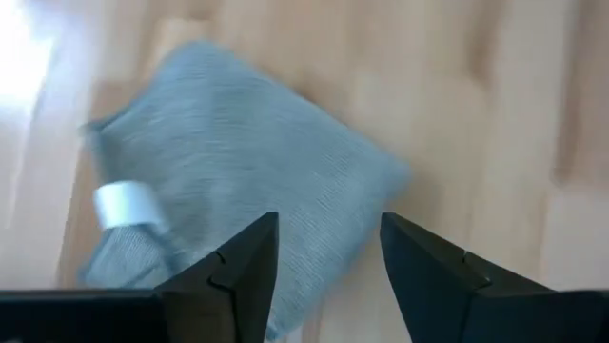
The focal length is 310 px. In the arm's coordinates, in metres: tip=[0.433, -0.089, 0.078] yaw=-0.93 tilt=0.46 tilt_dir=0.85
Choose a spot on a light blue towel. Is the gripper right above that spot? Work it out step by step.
Light blue towel: at (240, 152)
Where the gripper would land: (337, 218)
Error right in the picture ≈ -0.064 m
Error up in the picture ≈ 0.043 m
Picture right, in the arm's axes = (cos(yaw), sin(yaw)) = (cos(-0.93), sin(-0.93)) = (0.598, -0.802)
Picture up, in the arm's axes = (-sin(yaw), cos(yaw)) = (0.802, 0.598)
Move = error right × picture right + error up × picture up = -0.064 × (0.598, -0.802) + 0.043 × (0.802, 0.598) = (-0.004, 0.077) m
New position = tip + move = (0.433, -0.089) + (-0.004, 0.077) = (0.429, -0.012) m
Length of the move = √((-0.004)² + 0.077²) = 0.077 m
Lined up (within 0.02 m)? 0.077 ≥ 0.02, so no
